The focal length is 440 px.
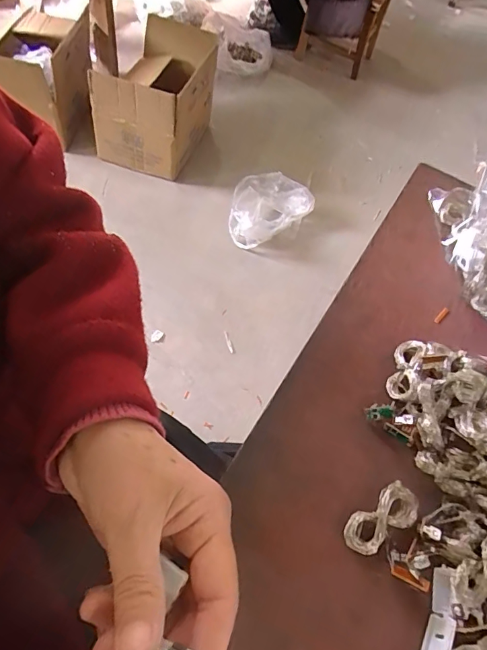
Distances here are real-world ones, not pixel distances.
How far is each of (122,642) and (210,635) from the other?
0.040 m

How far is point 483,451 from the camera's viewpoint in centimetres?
29.7

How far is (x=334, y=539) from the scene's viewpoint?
0.295 meters

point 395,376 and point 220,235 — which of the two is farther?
point 220,235

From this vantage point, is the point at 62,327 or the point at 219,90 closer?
the point at 62,327

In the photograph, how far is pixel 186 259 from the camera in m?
1.343

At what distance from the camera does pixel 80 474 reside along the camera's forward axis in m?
0.220

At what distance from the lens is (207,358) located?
1.175m

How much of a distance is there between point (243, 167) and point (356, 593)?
1495 millimetres

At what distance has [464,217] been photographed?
0.471 meters

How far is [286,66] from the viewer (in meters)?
2.120

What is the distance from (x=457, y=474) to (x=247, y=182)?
1269 mm

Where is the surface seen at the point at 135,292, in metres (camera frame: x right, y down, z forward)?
(-0.071, -0.021, 0.292)

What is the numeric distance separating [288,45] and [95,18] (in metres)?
0.912

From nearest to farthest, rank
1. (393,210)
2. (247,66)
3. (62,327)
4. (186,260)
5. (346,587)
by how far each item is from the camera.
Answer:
(62,327) < (346,587) < (393,210) < (186,260) < (247,66)

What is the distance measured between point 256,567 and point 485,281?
0.307m

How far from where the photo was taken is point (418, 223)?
0.475 m

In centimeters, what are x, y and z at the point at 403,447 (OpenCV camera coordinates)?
(12.0, 9.2, 33.3)

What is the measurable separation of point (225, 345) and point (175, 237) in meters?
0.407

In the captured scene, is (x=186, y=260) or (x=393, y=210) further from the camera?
(x=186, y=260)

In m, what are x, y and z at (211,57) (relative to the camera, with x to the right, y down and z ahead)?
(-0.108, -0.905, 1.501)

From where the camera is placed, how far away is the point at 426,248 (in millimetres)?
460

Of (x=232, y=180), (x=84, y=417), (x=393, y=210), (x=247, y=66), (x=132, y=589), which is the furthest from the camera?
(x=247, y=66)
